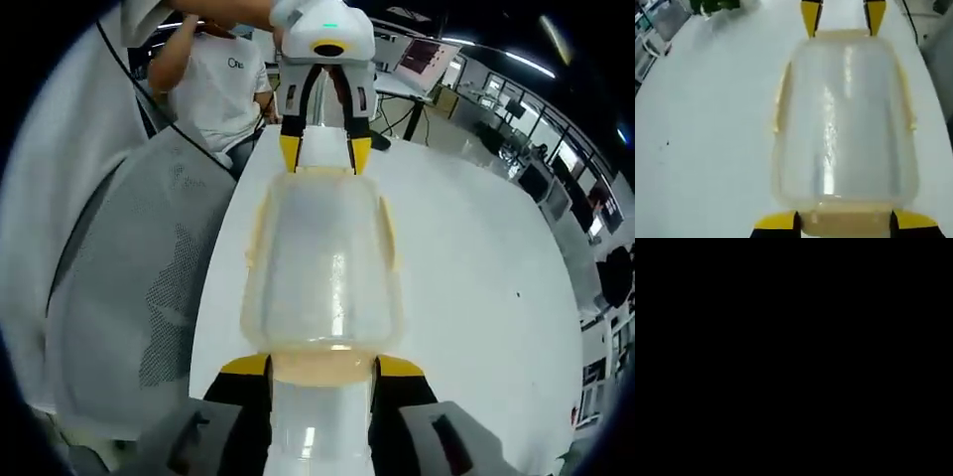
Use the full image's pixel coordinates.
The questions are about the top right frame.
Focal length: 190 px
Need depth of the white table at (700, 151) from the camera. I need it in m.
about 0.338 meters

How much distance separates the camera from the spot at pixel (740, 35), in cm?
about 52.0 centimeters

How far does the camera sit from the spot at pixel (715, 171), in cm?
about 30.3 centimeters

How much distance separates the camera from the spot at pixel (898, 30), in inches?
about 13.3 inches

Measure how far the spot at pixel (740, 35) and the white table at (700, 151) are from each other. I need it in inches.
about 14.3 inches

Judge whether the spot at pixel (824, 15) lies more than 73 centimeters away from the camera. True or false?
false

